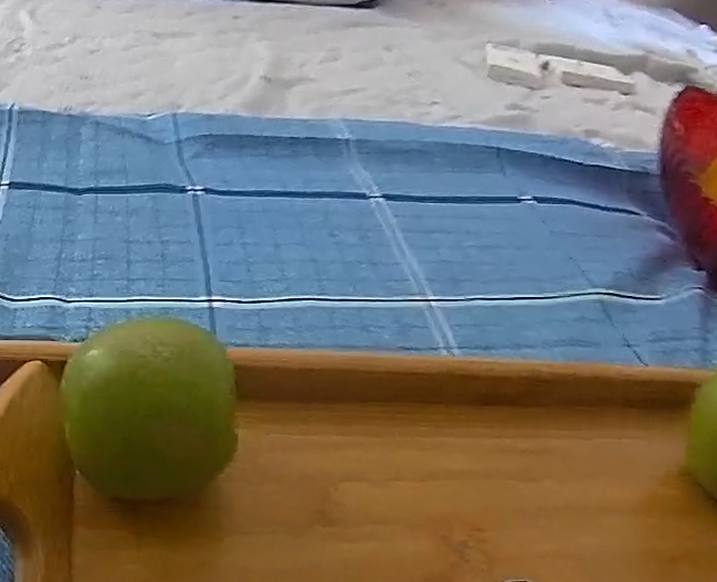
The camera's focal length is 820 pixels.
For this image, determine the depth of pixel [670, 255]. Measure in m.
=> Its depth is about 0.518 m.
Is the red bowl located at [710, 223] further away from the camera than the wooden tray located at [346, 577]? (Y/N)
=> Y
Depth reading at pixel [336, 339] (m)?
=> Close to 0.363 m.
